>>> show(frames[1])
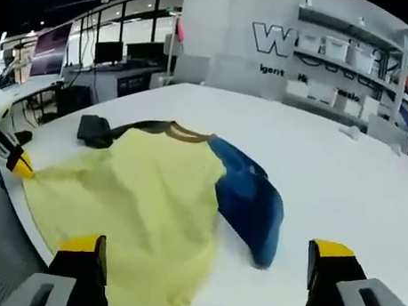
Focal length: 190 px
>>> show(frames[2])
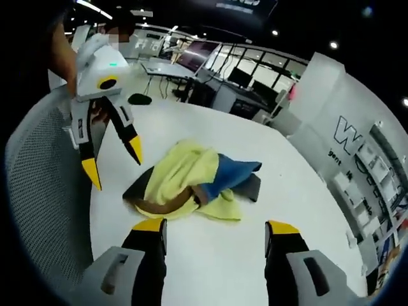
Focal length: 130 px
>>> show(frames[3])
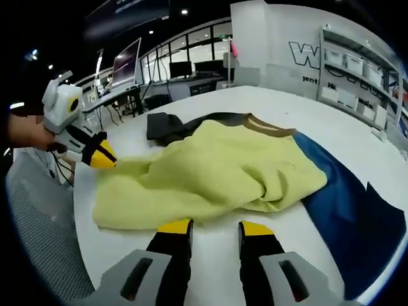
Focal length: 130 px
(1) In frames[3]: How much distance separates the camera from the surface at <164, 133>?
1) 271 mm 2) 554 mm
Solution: 1
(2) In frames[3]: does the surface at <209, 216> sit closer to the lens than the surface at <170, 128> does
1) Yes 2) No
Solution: 1
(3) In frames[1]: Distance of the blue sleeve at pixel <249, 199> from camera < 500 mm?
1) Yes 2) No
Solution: 1
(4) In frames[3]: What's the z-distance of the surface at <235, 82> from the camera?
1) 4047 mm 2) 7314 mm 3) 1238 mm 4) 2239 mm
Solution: 4
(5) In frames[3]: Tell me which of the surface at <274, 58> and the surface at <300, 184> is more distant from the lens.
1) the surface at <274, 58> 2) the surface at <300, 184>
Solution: 1
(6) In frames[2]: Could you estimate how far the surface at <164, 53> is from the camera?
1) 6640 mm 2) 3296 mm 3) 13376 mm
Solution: 2
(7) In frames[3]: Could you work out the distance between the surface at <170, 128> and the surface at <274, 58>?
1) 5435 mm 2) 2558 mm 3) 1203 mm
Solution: 2
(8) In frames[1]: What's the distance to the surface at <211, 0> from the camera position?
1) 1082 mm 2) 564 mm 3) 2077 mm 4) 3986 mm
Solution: 3
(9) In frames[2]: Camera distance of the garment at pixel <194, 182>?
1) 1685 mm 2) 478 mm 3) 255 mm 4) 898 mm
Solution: 3
